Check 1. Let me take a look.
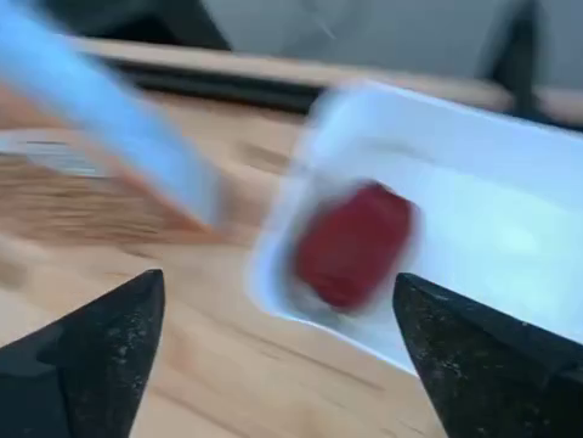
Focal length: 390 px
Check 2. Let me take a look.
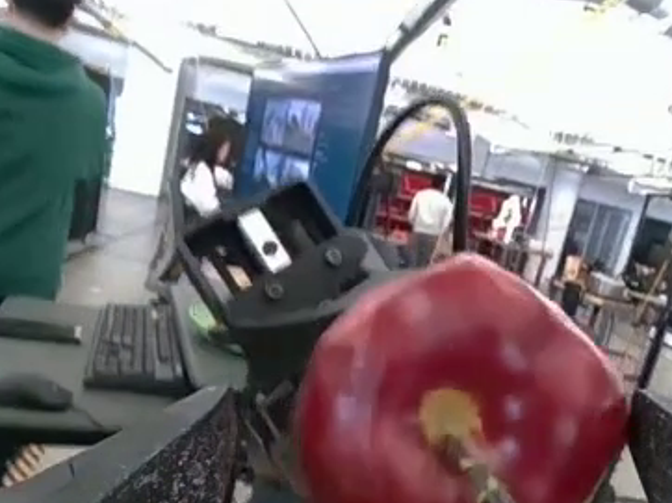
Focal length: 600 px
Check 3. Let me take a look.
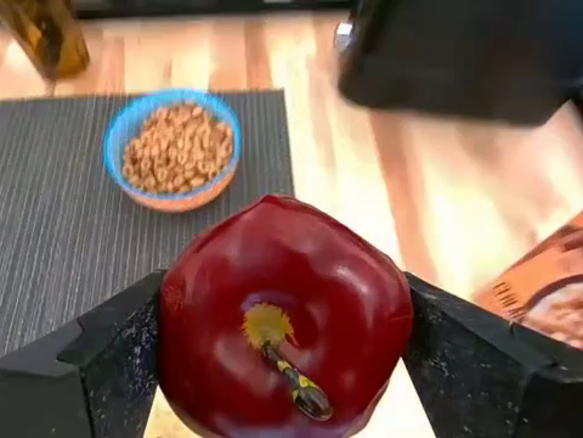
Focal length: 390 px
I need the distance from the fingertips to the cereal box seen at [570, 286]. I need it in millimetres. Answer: Approx. 263 millimetres
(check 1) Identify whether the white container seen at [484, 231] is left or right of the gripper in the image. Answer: Right
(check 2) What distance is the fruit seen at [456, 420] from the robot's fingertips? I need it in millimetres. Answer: Approx. 9 millimetres
